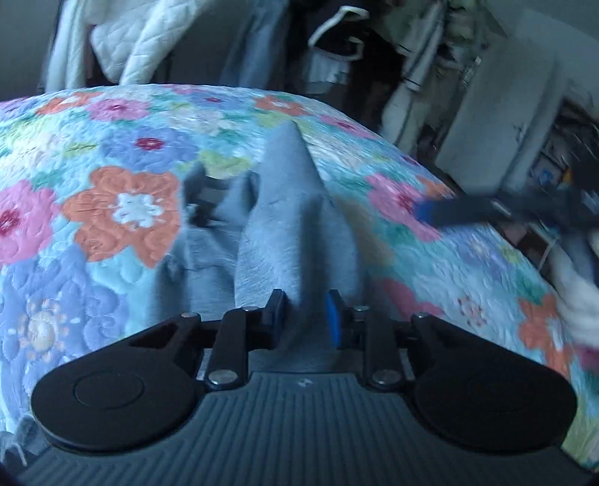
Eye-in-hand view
(1) What distance separates the flowered quilt at (112, 209) from the camera?
[1] 0.120 m [2] 0.252 m
Solution: [2]
(2) what's the real distance pixel (230, 140) to the flowered quilt at (112, 209)
[1] 0.058 m [2] 0.267 m [3] 0.124 m [4] 0.027 m
Solution: [2]
(3) What's the range from the camera to pixel (230, 140)?
[1] 0.466 m [2] 0.987 m [3] 2.093 m [4] 4.436 m
Solution: [1]
(4) Tell me the distance between the camera and pixel (286, 162).
[1] 0.249 m [2] 1.752 m [3] 0.914 m [4] 0.477 m
Solution: [1]
(5) Find the difference in distance from the camera, pixel (153, 267) versus pixel (266, 261).
[1] 0.024 m [2] 0.051 m [3] 0.011 m
Solution: [2]
(6) Is it the case that pixel (469, 127) is closer to the camera than pixel (399, 327)?
[1] Yes [2] No
Solution: [2]
